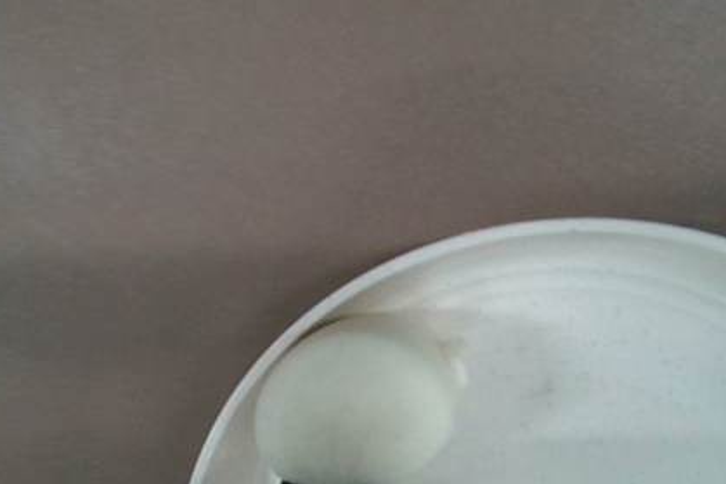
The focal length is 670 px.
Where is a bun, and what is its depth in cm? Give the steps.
Pixel: (356, 406)
Opposite edges: (286, 354), (423, 466)
Span in pixels = sqrt((423 - 286)^2 + (466 - 354)^2) = 177 px
Actual span ≈ 3.9 cm
Distance from the camera = focal length * actual span / span in pixels = 670 * 3.9 / 177 = 14.8 cm
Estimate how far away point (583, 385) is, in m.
0.171
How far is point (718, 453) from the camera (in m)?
0.170
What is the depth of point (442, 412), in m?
0.150
